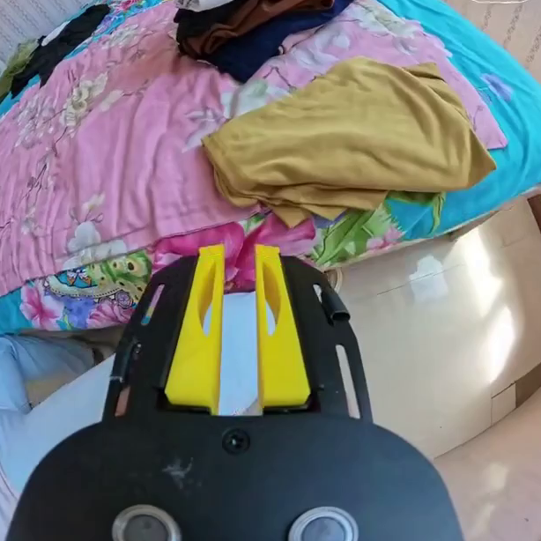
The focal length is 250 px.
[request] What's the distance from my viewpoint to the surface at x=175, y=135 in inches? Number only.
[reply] 11.0
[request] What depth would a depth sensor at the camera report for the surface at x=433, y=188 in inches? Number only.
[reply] 9.2
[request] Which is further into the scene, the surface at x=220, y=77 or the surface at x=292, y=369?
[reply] surface at x=220, y=77
